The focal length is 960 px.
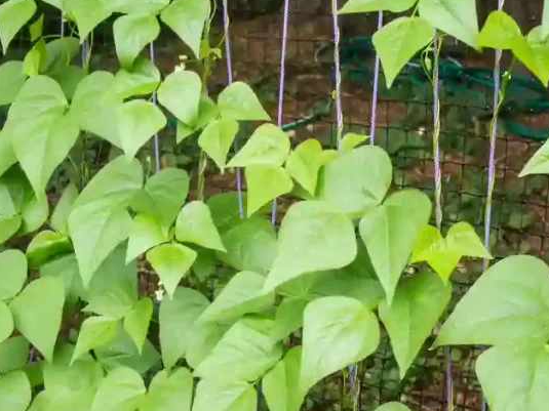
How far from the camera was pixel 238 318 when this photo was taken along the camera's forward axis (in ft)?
4.26

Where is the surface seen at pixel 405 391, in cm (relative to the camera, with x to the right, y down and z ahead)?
(36, 51, 267)

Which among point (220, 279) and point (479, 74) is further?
point (479, 74)

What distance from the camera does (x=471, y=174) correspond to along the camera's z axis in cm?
340

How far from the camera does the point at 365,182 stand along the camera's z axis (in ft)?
3.97

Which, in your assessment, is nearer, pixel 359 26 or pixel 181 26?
pixel 181 26

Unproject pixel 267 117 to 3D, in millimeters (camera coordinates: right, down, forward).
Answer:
(-10, -122, 1316)

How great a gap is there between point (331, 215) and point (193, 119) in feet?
0.88

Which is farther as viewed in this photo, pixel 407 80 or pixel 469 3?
pixel 407 80

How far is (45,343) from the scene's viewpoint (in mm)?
1380

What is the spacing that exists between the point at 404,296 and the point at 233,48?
2872mm

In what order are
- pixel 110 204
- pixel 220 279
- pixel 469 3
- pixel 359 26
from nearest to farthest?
1. pixel 469 3
2. pixel 110 204
3. pixel 220 279
4. pixel 359 26

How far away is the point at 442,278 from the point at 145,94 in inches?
21.3

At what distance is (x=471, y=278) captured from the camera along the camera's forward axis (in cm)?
300

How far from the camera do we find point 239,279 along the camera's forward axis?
1.28 metres

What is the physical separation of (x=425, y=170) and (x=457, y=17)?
242cm

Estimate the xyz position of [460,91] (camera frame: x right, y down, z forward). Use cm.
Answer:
(67, -41, 346)

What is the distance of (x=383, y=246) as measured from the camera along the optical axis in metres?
1.14

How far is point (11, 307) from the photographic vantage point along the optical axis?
1.43 meters

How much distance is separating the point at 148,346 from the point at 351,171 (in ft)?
1.49

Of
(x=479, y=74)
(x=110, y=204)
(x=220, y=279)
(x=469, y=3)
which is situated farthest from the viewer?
(x=479, y=74)

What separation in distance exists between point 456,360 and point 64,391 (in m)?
1.65

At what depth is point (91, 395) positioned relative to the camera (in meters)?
1.42
